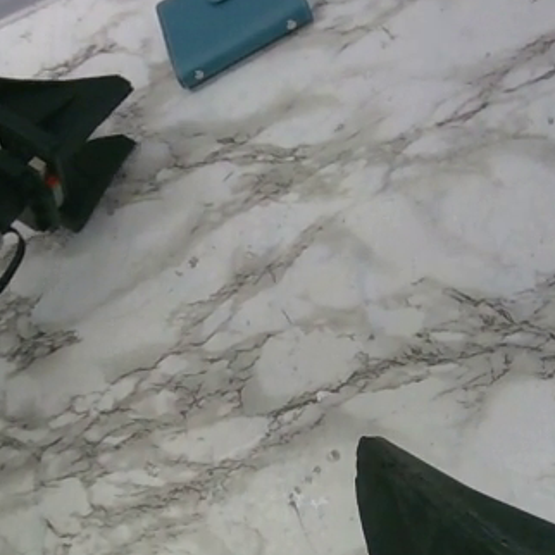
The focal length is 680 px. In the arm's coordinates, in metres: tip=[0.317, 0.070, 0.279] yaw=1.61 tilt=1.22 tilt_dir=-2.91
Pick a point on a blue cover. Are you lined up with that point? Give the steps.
Blue cover: pixel (247, 2)
Spot straight below the gripper: (397, 525)
Gap right in the picture ≈ -0.057 m
Gap up in the picture ≈ 0.362 m
Picture right, in the arm's axes = (cos(yaw), sin(yaw)) = (cos(1.61), sin(1.61)) = (-0.039, 0.999)
Picture up, in the arm's axes = (-sin(yaw), cos(yaw)) = (-0.999, -0.039)
Move = gap right × picture right + gap up × picture up = -0.057 × (-0.039, 0.999) + 0.362 × (-0.999, -0.039) = (-0.359, -0.071) m
Goal = tip + move = (0.317, 0.070) + (-0.359, -0.071) = (-0.042, -0.001) m
Length of the move = √((-0.359)² + (-0.071)²) = 0.366 m
Lined up (within 0.02 m)? 0.366 ≥ 0.02, so no
